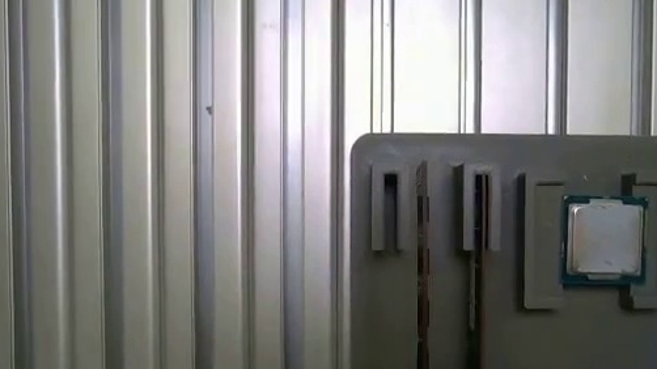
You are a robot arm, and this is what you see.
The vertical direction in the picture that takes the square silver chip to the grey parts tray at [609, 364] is down.
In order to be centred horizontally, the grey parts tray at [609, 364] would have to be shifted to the left.
